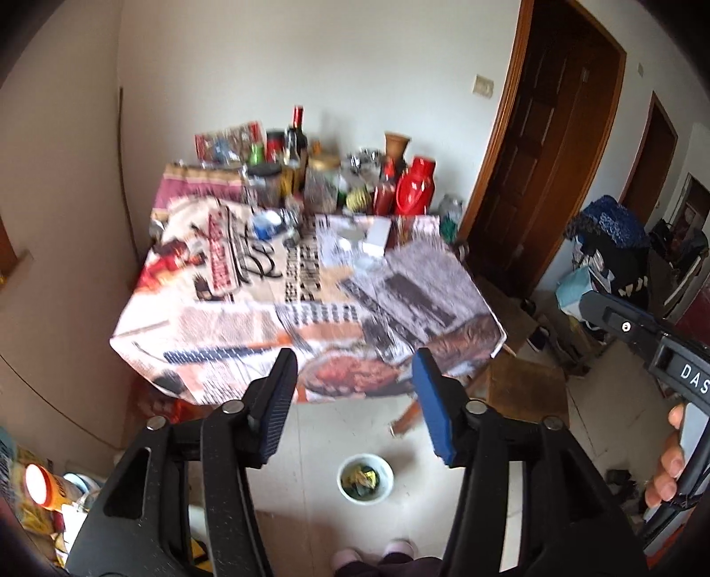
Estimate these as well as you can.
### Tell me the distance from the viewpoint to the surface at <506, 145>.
160.5 cm

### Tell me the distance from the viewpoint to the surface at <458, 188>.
111.0 cm

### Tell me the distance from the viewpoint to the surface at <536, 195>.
149.8 cm

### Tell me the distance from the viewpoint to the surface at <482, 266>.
207.1 cm

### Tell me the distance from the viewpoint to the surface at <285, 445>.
90.8 cm

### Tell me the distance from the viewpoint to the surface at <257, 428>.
7.7 cm

